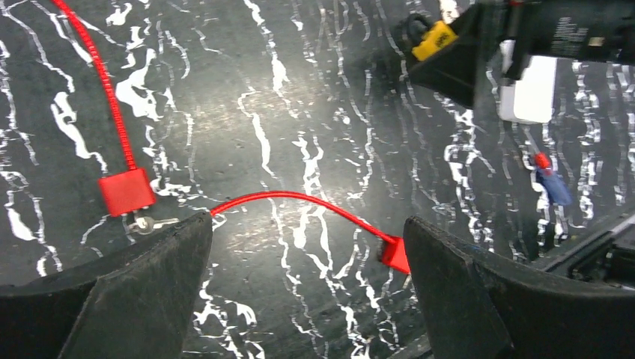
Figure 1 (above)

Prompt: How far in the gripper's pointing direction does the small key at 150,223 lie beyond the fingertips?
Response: 6.7 cm

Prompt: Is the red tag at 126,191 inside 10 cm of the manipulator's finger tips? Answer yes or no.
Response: no

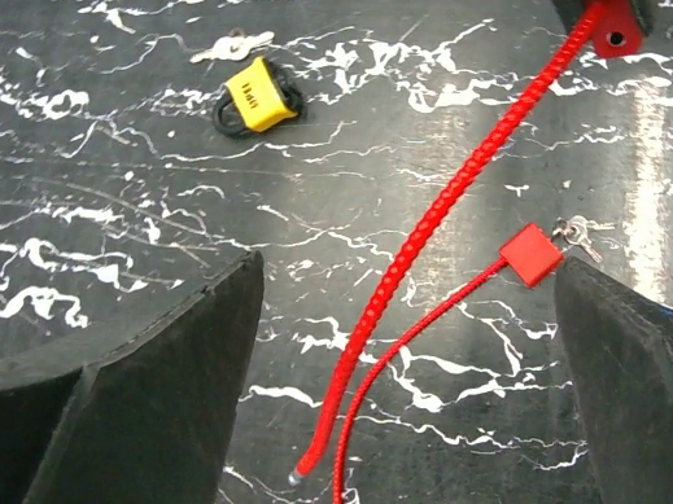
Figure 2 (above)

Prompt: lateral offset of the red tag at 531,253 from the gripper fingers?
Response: right by 7.9 cm

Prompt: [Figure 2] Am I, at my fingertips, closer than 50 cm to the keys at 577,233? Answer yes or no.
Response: yes

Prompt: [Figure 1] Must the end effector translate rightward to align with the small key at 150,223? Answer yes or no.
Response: no

